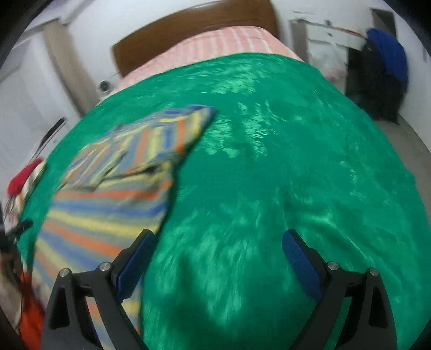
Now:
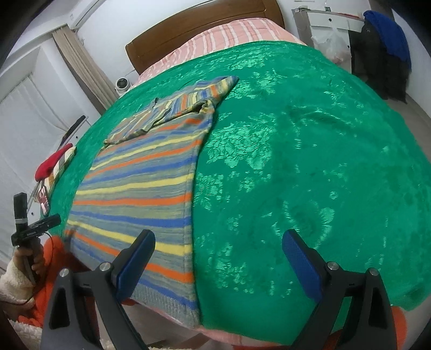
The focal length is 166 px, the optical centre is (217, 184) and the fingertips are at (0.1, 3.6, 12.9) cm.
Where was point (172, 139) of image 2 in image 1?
[117, 225]
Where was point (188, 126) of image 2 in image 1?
[137, 202]
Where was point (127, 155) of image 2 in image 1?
[75, 222]
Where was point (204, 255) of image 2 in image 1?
out of view
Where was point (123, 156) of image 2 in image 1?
[72, 220]
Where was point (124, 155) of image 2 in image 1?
[73, 219]
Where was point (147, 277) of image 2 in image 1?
out of view
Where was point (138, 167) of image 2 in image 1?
[84, 252]
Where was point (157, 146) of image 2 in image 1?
[101, 227]
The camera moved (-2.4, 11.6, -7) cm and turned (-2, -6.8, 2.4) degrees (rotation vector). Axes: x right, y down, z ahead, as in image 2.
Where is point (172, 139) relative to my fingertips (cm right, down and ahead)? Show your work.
Same point in image 1: (117, 225)
Lens distortion: too large to triangulate
Depth ≈ 24.9 cm
Right of the camera ≈ -7.0 cm
Down from the camera ≈ -7.1 cm
Offset = (right, down, depth) - fingertips = (-7.0, -7.1, 24.9) - (0.1, 3.6, 12.9) = (-7.1, -10.7, 12.0) cm
Would closing now pinch that exact spot? no
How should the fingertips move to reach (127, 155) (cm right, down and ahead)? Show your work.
Same point in image 1: (75, 222)
Lens distortion: too large to triangulate
Depth ≈ 28.5 cm
Right of the camera ≈ -17.3 cm
Down from the camera ≈ -5.6 cm
Offset = (right, down, depth) - fingertips = (-17.3, -5.6, 28.5) - (0.1, 3.6, 12.9) = (-17.4, -9.2, 15.6) cm
Would closing now pinch that exact spot? no
